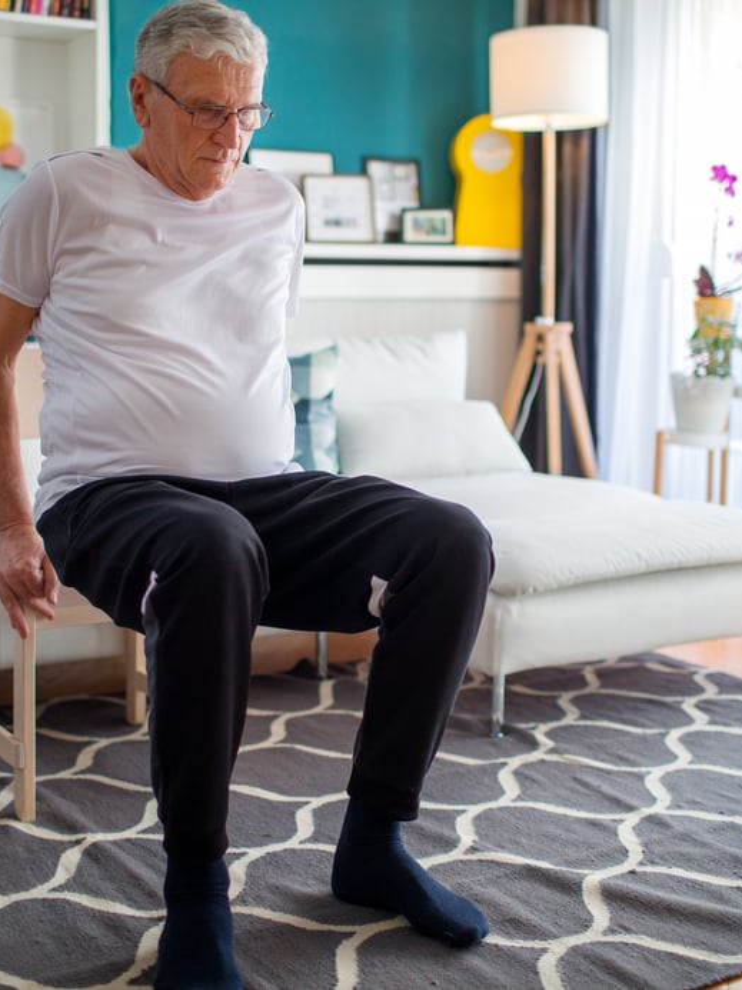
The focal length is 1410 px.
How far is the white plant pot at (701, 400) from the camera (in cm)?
372.1
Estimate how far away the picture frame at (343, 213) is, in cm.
437.1
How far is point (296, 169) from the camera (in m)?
4.328
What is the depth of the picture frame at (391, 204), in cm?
449.6
